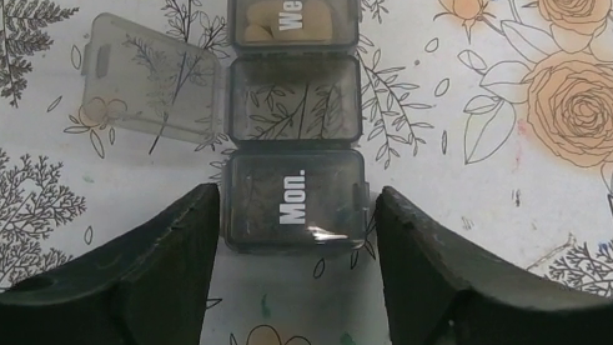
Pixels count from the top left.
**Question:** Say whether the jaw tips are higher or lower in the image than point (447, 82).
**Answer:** lower

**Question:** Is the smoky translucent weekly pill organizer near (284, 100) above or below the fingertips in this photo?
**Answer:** above

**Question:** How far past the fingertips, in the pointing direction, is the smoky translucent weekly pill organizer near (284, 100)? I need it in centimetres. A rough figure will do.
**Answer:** 2

